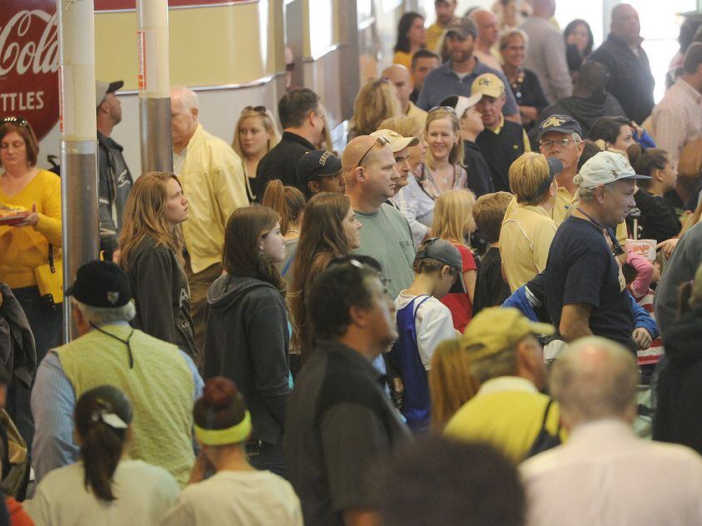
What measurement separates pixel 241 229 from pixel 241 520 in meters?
3.47

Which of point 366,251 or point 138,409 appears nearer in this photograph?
point 138,409

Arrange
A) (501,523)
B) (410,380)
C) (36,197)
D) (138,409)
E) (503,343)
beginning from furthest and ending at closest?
(36,197)
(410,380)
(138,409)
(503,343)
(501,523)

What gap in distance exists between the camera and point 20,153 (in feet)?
53.0

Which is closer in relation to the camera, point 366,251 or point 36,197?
point 366,251

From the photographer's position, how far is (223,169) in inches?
692

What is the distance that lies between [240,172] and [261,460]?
21.5ft

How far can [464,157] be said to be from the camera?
2037 cm

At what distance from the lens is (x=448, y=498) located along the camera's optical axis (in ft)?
14.5

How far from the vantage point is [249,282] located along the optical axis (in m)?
11.4

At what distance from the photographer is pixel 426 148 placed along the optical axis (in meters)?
19.2

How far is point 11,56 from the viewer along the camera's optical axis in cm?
1791

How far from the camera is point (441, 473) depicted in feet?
14.8

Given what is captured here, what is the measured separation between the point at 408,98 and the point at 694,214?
10.4 metres

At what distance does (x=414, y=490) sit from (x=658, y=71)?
3688 cm

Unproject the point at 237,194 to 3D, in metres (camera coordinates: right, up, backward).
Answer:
(-0.70, 0.42, -17.70)

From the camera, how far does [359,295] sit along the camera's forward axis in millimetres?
8376

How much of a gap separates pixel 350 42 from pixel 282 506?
81.2ft

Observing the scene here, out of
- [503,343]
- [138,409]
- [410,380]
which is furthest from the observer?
[410,380]

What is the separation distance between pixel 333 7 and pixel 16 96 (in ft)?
46.0

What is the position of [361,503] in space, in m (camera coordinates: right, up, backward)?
(0.03, -0.65, -7.81)

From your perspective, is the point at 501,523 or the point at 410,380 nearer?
the point at 501,523

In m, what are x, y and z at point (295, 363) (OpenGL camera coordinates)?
(-0.25, -0.45, -12.80)
